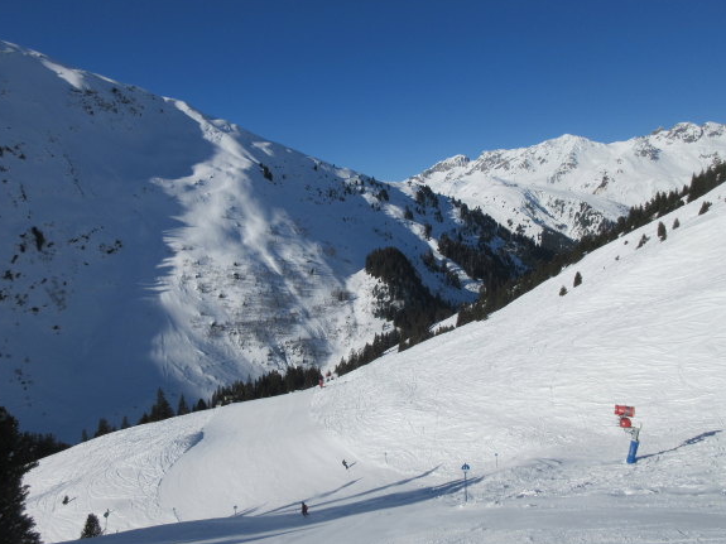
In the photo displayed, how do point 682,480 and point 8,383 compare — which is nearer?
point 682,480

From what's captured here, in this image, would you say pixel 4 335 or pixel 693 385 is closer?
pixel 693 385

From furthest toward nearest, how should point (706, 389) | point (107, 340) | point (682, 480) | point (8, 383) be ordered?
point (107, 340)
point (8, 383)
point (706, 389)
point (682, 480)

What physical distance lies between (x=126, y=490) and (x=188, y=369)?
53.9 m

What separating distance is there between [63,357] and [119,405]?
15.1m

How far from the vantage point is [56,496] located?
92.2 feet

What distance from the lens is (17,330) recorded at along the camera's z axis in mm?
72165

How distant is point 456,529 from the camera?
26.2 ft

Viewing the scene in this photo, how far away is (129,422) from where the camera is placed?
6405 cm

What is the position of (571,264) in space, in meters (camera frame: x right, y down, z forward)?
(27.55, -0.95, 53.65)

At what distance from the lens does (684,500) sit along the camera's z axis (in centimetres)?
788

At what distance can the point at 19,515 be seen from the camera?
18593 mm

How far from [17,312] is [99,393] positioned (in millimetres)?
23145

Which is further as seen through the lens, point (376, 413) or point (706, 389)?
point (376, 413)

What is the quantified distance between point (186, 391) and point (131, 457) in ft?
146

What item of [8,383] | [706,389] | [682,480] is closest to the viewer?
[682,480]

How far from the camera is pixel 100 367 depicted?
239ft

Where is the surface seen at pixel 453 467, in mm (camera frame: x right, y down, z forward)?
(4084, 8790, 18153)

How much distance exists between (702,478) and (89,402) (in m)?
80.3

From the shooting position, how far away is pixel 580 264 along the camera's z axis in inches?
1884

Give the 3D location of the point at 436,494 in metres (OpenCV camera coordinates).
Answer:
(2.70, 8.17, 14.86)

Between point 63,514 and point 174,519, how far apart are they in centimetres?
1065

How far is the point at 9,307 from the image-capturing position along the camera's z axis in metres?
74.1
